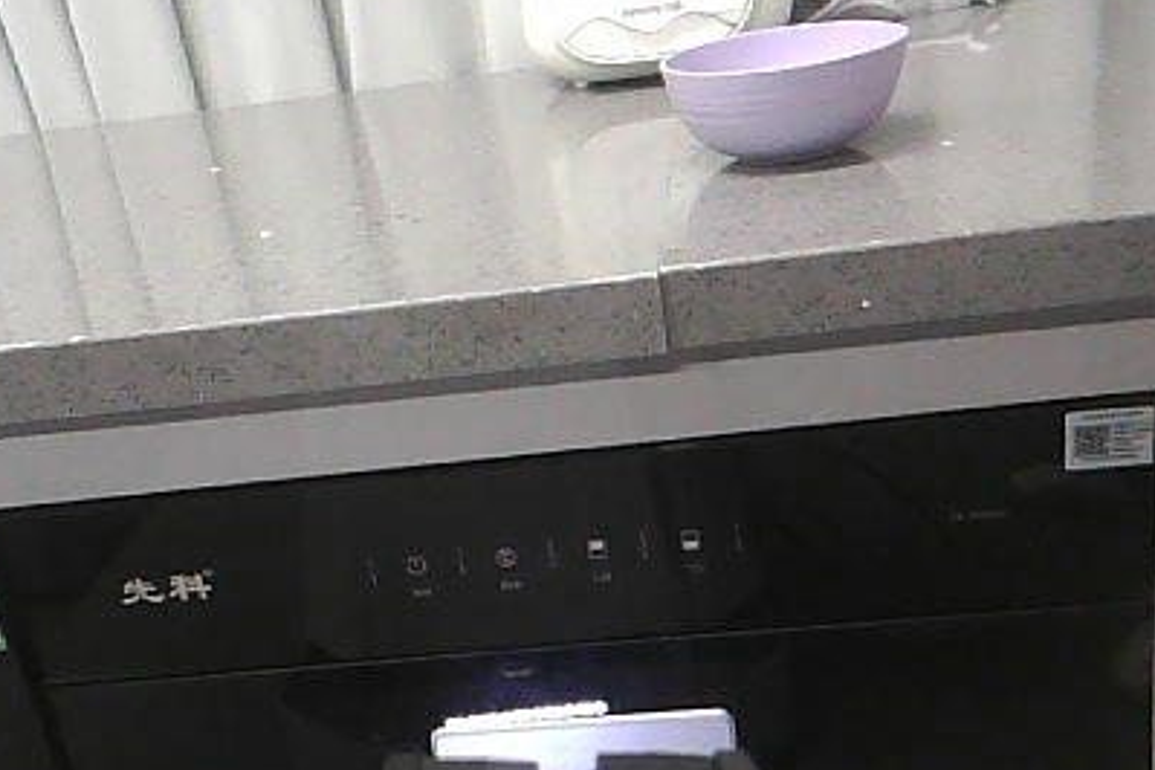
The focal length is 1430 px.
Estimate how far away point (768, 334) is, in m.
0.660
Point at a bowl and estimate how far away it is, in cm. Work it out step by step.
Location: (780, 91)
Endpoints: (676, 110), (896, 78)
Size in pixels = √((896 − 676)² + (110 − 78)²) = 222 px
True size ≈ 11.7 cm
Distance from the camera = focal length × true size / size in pixels = 1430 × 11.7 / 222 = 75.4 cm
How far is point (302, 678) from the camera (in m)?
0.780
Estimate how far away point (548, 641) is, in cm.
75.6
